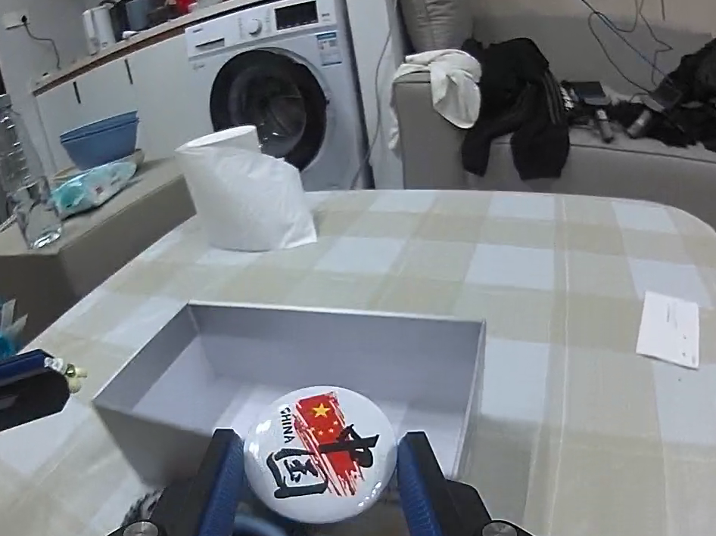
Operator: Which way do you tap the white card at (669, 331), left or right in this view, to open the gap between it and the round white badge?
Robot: Right.
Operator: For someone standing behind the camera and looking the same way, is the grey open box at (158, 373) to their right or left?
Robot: Left.
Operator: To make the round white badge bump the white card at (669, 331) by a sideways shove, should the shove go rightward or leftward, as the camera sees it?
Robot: Rightward.
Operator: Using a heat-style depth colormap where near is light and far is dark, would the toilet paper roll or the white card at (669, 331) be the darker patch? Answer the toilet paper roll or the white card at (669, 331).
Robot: The toilet paper roll.
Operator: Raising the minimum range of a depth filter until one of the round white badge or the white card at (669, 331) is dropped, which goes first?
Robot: The round white badge.
